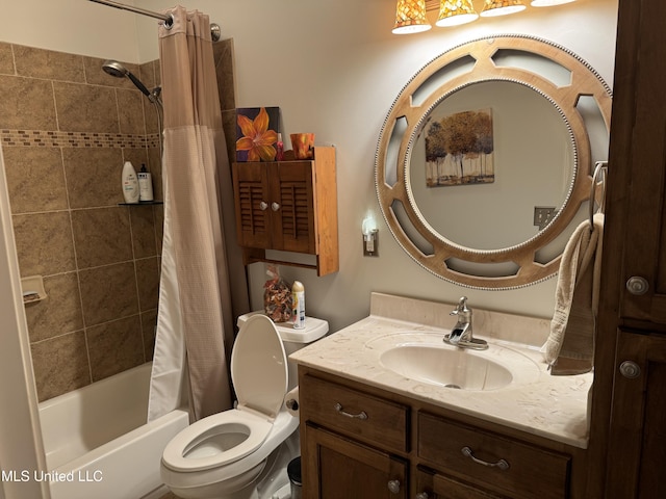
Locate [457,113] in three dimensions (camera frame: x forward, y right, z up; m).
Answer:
(1.65, 0.43, 0.47)

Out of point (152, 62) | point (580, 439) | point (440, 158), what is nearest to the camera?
point (580, 439)

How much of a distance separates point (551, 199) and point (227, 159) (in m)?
1.50

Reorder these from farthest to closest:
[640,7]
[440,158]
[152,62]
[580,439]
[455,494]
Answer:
[152,62] → [440,158] → [455,494] → [580,439] → [640,7]

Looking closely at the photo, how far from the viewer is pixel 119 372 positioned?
9.16ft

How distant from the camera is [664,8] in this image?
2.82 ft

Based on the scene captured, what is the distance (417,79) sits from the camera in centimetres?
172

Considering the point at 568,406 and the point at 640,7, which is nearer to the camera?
the point at 640,7

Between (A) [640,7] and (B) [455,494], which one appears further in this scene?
(B) [455,494]

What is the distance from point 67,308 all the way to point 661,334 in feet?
8.56

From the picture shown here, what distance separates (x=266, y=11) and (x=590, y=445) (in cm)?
204

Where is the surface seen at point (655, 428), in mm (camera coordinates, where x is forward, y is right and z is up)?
(962, 653, -364)

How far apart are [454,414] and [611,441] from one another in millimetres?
373

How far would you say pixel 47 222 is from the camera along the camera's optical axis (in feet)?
7.95

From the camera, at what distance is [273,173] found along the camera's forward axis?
202cm

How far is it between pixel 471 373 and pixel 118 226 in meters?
2.11

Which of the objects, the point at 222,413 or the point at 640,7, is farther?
the point at 222,413

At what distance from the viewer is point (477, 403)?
124cm

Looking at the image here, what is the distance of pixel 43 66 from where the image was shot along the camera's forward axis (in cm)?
237

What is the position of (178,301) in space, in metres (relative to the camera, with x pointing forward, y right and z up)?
(2.29, -0.75, -0.25)

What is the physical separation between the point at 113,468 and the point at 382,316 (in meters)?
1.33

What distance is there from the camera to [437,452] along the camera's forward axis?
1.32 m

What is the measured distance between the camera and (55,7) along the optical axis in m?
2.39
